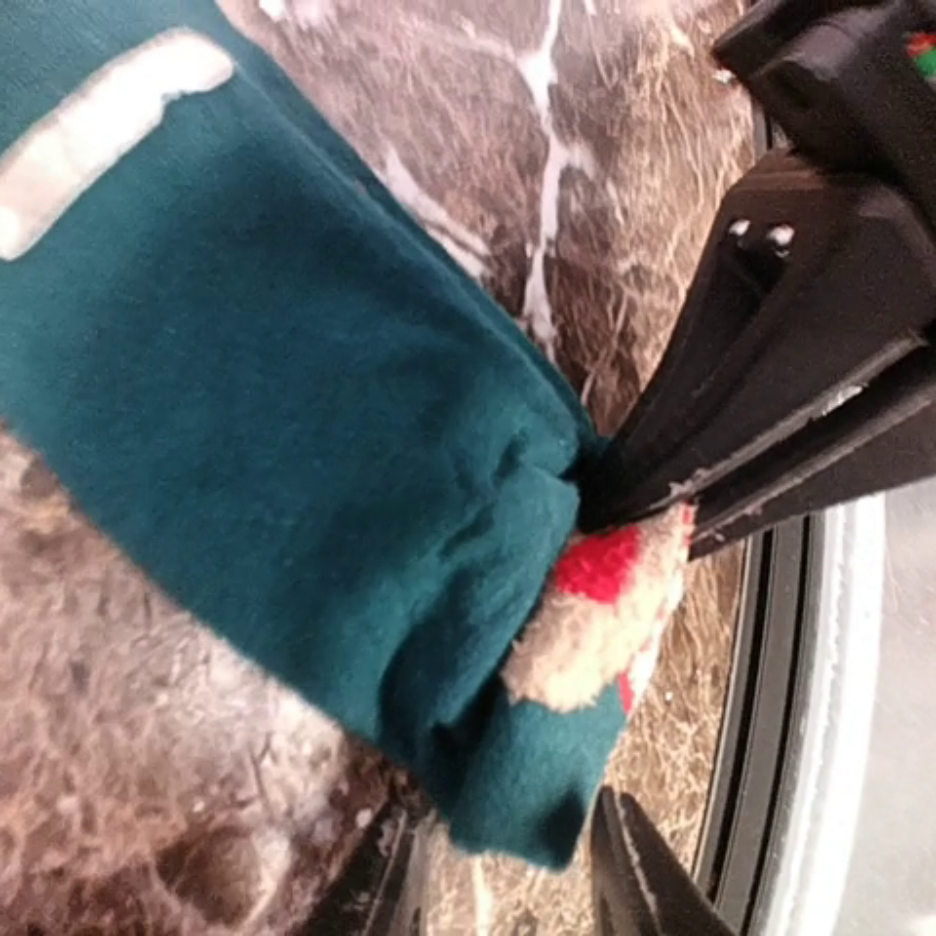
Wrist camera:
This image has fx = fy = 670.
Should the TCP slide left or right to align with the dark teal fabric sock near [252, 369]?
left
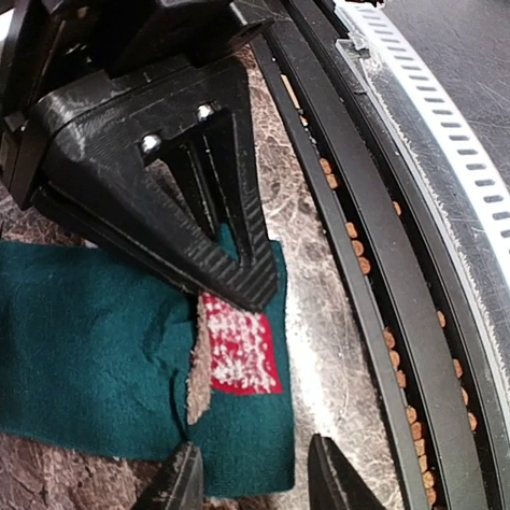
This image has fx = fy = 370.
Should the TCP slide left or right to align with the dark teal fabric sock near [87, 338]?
left
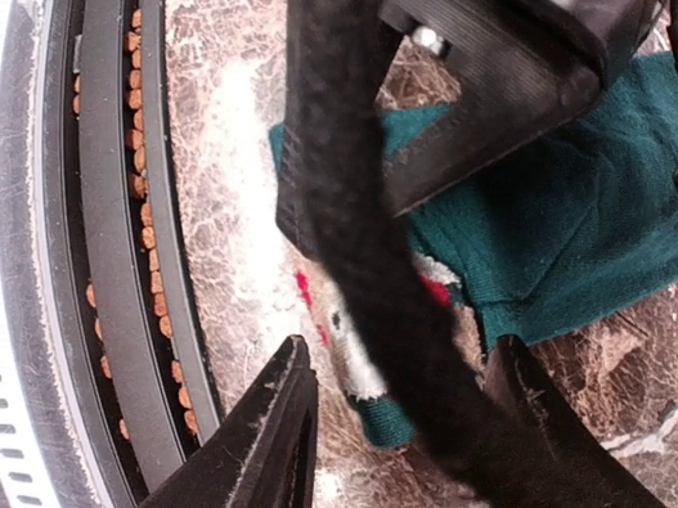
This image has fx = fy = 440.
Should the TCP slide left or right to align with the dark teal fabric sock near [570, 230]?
right
